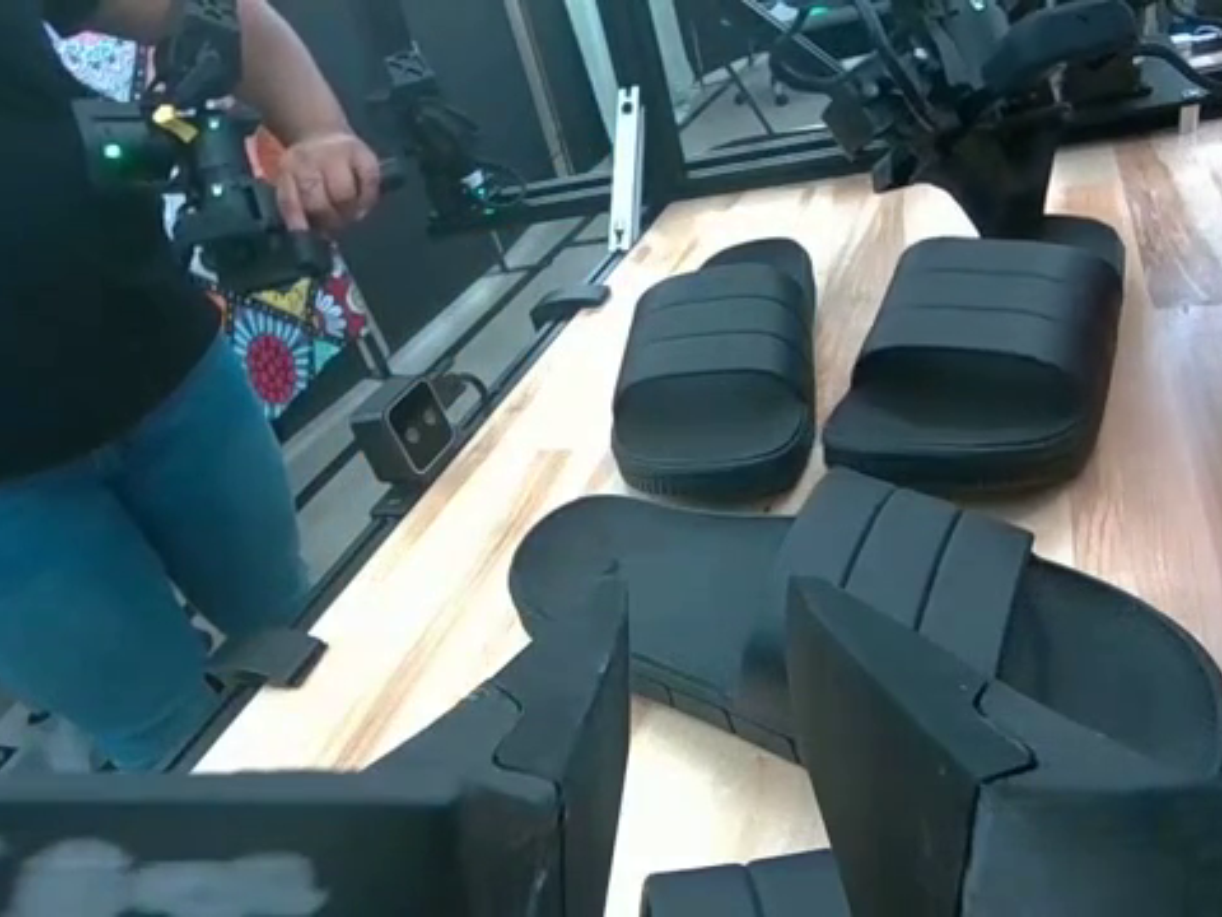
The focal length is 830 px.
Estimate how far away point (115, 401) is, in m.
0.595
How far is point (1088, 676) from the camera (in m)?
0.226
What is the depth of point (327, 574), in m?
0.424
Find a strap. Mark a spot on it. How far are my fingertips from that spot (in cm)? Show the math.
Where the fingertips would meet: at (710, 603), depth ≈ 10.9 cm
Strap: at (1004, 296), depth ≈ 35.1 cm
Ahead = object depth − fingertip depth = 35.1 − 10.9 = 24.2 cm
Right of the fingertips ≈ 14.9 cm
Down from the fingertips ≈ -8.9 cm
Straight-line distance = √(ahead² + right² + down²) = √(24.2² + 14.9² + (-8.9)²) = 29.8 cm
